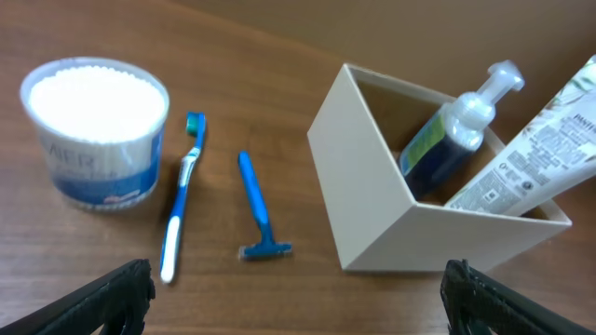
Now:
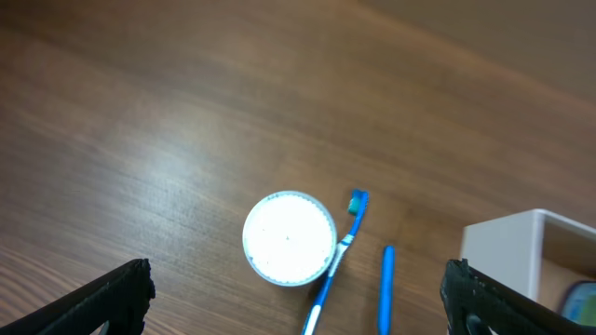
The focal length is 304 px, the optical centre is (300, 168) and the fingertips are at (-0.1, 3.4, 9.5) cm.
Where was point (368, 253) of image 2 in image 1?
[222, 165]
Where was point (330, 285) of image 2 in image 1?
[185, 197]
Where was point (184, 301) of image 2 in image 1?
out of view
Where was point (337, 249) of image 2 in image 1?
[185, 162]
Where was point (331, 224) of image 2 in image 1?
[165, 100]
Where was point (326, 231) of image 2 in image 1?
[161, 104]
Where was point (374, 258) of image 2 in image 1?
[230, 168]
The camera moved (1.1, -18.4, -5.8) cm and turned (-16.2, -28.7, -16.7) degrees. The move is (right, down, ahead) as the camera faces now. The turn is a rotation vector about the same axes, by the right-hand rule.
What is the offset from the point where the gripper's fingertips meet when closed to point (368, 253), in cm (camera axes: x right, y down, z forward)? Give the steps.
Match in image 1: (222, 165)
Lens distortion: small
Without the rotation = (222, 165) rotated by (16.2, 28.7, 16.7) degrees = (394, 75)
Parallax in y = 75 − 253 = -178 px
Pixels from centre = 75 − 168 = -93 px
Depth = (focal length × move down − pixels from centre × move ahead) ÷ parallax = (304 × (-18.4) − (-93) × (-5.8)) ÷ (-178) = (-5593.6 − 539.4) ÷ (-178) = -6133 ÷ (-178) = 34.5 cm
Right of the camera = (x − centre x) × depth ÷ focal length = (368 − 300) × 34.5 ÷ 304 = 7.7 cm
Down from the camera = (y − centre y) × depth ÷ focal length = (253 − 168) × 34.5 ÷ 304 = 9.6 cm
From the fingertips = (right, down, depth) − fingertips = (7.7, 9.6, 34.5) − (-0.1, 3.4, 9.5) = (7.8, 6.2, 25.0) cm
Between the fingers? no
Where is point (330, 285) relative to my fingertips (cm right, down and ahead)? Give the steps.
Match in image 1: (185, 197)
Lens distortion: small
Without the rotation = (185, 197) rotated by (16.2, 28.7, 16.7) degrees = (350, 99)
Parallax in y = 99 − 285 = -186 px
Pixels from centre = 99 − 168 = -69 px
Depth = (focal length × move down − pixels from centre × move ahead) ÷ parallax = (304 × (-18.4) − (-69) × (-5.8)) ÷ (-186) = (-5593.6 − 400.2) ÷ (-186) = -5993.8 ÷ (-186) = 32.2 cm
Right of the camera = (x − centre x) × depth ÷ focal length = (330 − 300) × 32.2 ÷ 304 = 3.2 cm
Down from the camera = (y − centre y) × depth ÷ focal length = (285 − 168) × 32.2 ÷ 304 = 12.4 cm
From the fingertips = (right, down, depth) − fingertips = (3.2, 12.4, 32.2) − (-0.1, 3.4, 9.5) = (3.3, 9.0, 22.7) cm
Between the fingers? no
